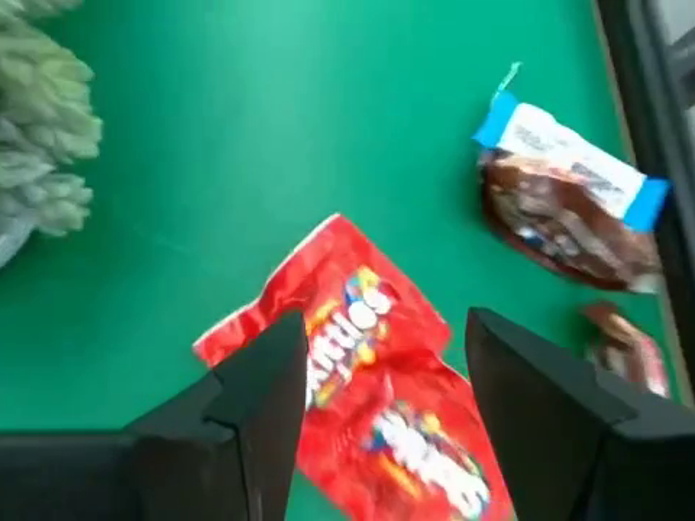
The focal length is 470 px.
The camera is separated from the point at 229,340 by 18 centimetres.
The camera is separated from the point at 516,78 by 25 centimetres.
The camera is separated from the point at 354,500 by 18 centimetres.
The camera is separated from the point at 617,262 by 20 centimetres.
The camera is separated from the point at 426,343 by 19 centimetres.
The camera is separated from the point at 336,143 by 22 centimetres.
